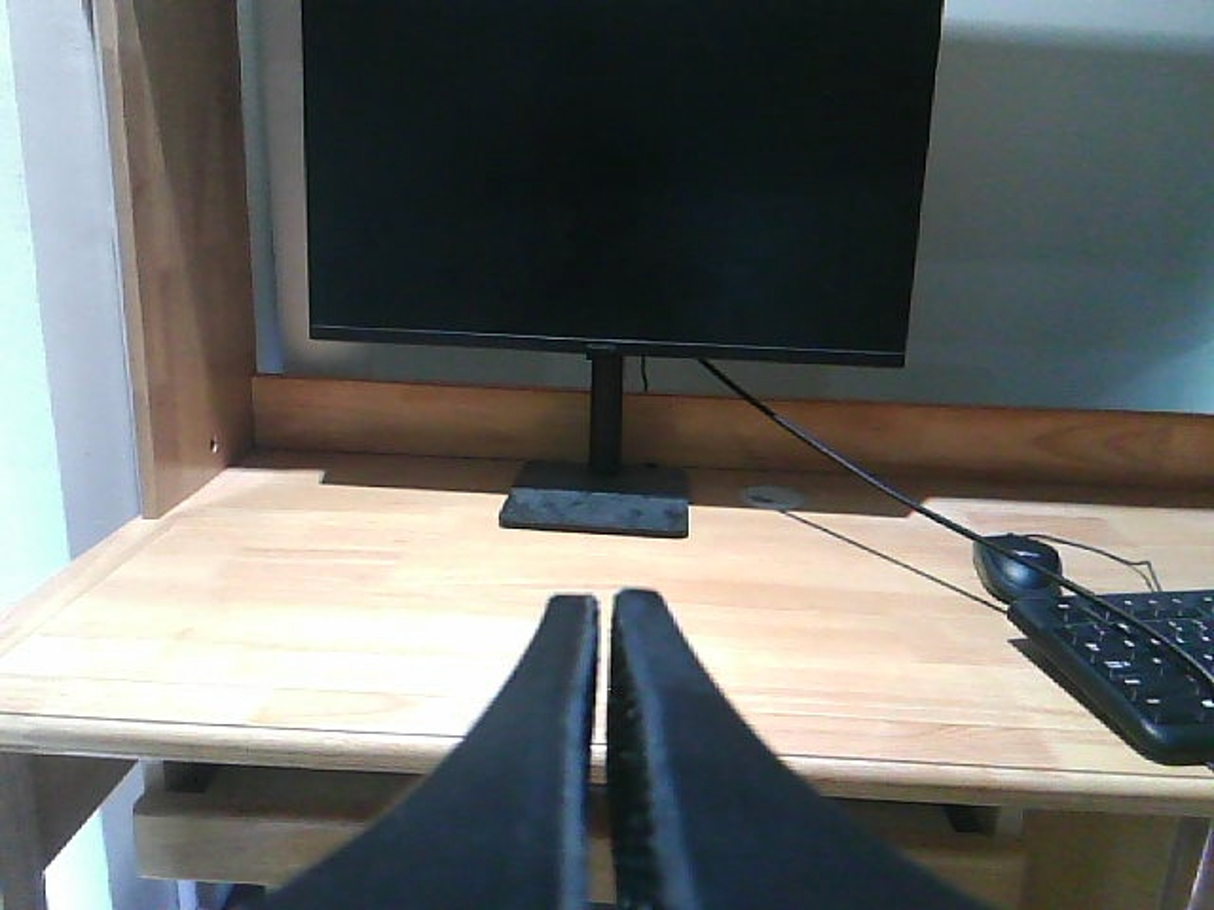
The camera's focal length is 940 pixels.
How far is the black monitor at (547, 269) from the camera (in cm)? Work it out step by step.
True span: about 52.2 cm
Endpoints: (308, 269), (913, 269)
Span in the image = 913 - 308 = 605 px
Distance from the camera = focal length * true span / span in the image = 940 * 52.2 / 605 = 81.1 cm
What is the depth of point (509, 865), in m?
0.064
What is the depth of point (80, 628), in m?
0.609
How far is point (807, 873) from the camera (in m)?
0.066
